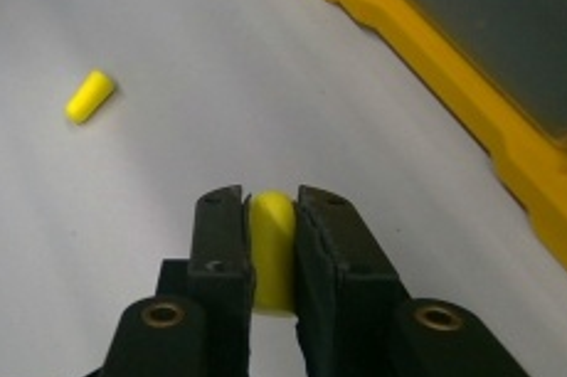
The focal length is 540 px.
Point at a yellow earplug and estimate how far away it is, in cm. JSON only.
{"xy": [274, 252], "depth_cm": 9.1}
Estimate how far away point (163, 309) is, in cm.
6.7
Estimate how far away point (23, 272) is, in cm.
21.9
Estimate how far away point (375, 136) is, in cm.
23.0
